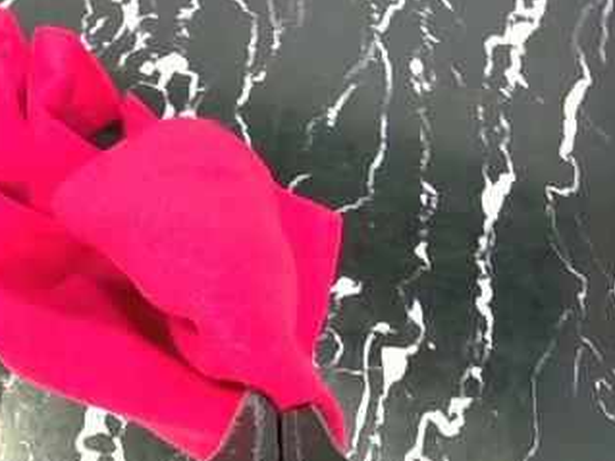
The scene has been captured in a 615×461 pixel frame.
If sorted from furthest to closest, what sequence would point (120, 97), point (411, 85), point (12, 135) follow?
point (411, 85) → point (120, 97) → point (12, 135)

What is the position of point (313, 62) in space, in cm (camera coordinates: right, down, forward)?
(0.3, -9.2, 42.9)

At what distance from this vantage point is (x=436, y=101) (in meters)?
0.43

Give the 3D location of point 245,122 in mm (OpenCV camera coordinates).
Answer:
(-34, -58, 418)

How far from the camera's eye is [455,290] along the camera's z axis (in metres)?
0.41

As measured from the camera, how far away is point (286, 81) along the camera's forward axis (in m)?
0.42

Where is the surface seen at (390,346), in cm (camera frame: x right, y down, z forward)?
(4.4, 6.2, 40.3)

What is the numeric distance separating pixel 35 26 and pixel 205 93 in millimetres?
98

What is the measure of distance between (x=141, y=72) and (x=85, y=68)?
3.9cm

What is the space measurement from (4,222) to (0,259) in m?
0.02

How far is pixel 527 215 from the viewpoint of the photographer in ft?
1.40

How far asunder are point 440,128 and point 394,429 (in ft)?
0.55

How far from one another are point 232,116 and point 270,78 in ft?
0.10

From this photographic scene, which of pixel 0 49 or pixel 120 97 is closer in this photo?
pixel 0 49

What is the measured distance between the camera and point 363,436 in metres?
0.39

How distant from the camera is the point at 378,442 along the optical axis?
393mm

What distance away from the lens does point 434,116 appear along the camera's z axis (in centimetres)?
43.1

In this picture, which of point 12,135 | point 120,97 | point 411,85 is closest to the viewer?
point 12,135

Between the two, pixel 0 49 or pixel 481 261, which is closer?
pixel 0 49

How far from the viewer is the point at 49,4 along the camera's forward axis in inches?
16.46

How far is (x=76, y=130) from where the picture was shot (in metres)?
0.39

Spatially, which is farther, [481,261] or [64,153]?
[481,261]

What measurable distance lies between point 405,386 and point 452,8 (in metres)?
0.21
